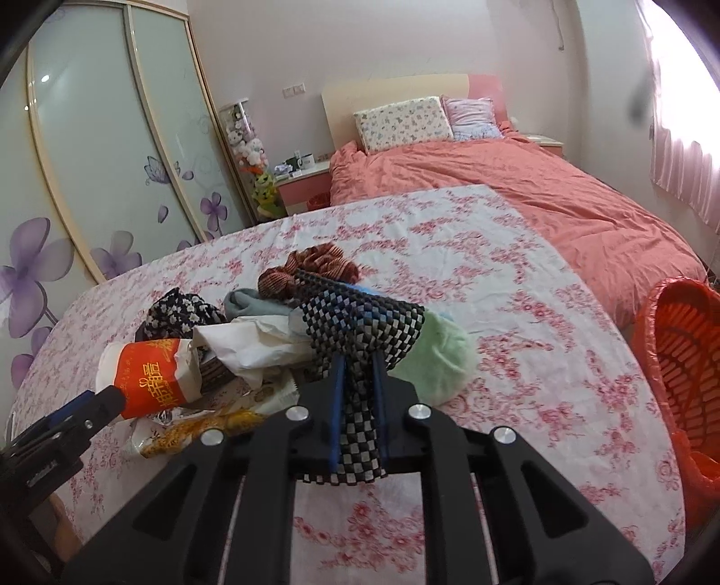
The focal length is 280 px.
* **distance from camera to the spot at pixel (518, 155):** 1.34 m
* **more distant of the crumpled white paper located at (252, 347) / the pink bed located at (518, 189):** the pink bed
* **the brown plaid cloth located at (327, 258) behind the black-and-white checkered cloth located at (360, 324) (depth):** 0.13 m
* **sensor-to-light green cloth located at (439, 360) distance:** 0.16 m
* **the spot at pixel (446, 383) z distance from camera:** 0.15 m
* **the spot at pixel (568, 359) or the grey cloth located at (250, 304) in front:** the spot at pixel (568, 359)
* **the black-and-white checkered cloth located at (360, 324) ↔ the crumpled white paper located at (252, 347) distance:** 0.07 m
